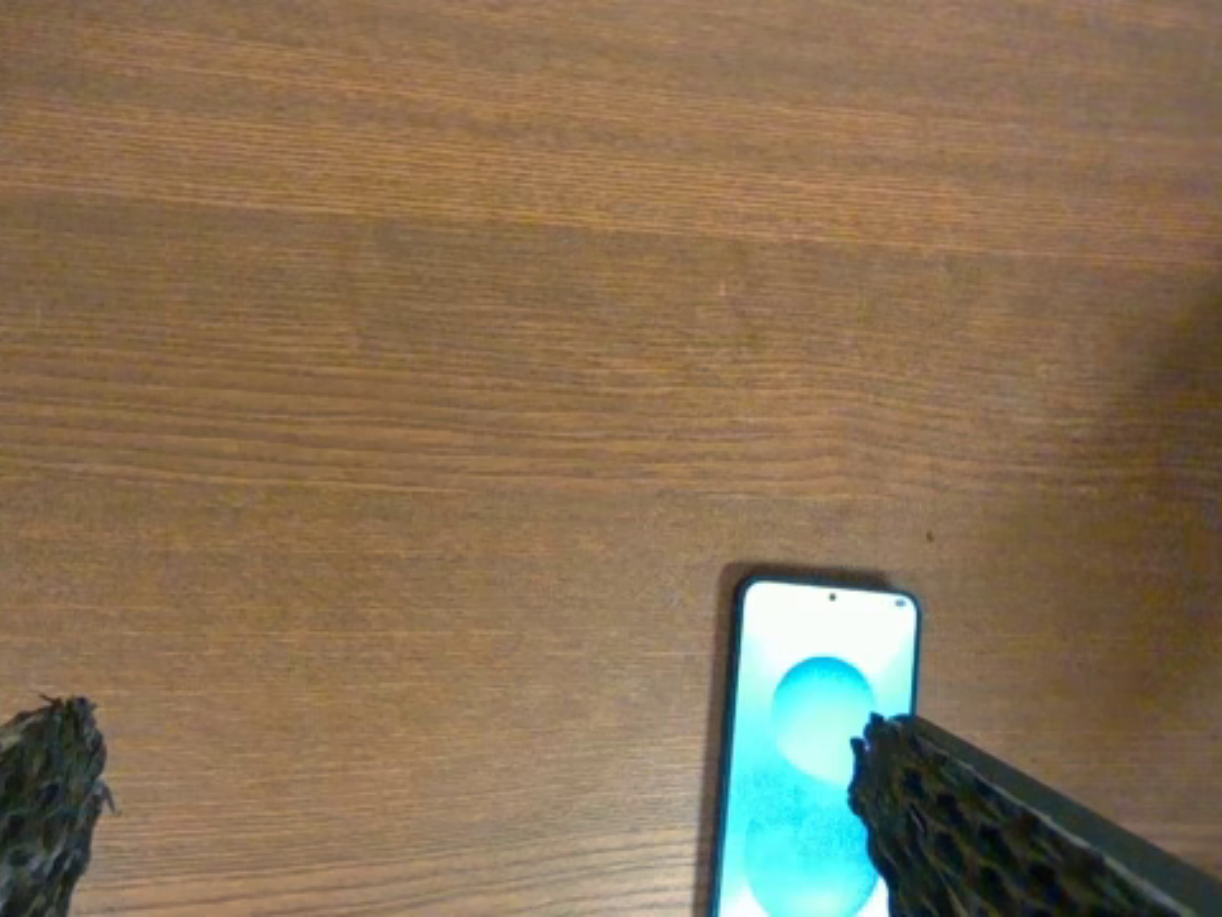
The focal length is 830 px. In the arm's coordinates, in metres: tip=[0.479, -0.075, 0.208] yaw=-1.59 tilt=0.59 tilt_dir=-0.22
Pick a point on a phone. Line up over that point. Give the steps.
Phone: at (828, 638)
Going straight down, the gripper lands at: (410, 618)
Offset right in the image ≈ 0.162 m
Offset up in the image ≈ -0.007 m
Image right, in the arm's axes = (cos(yaw), sin(yaw)) = (cos(-1.59), sin(-1.59)) = (-0.019, -1.000)
Image up, in the arm's axes = (-sin(yaw), cos(yaw)) = (1.000, -0.019)
Move = offset right · image right + offset up · image up = 0.162 · (-0.019, -1.000) + (-0.007) · (1.000, -0.019) = (-0.010, -0.162) m
Goal = tip + move = (0.479, -0.075) + (-0.010, -0.162) = (0.469, -0.237) m
Distance to move = √((-0.010)² + (-0.162)²) = 0.162 m
Lined up before moving (within 0.02 m)? 0.162 ≥ 0.02, so no
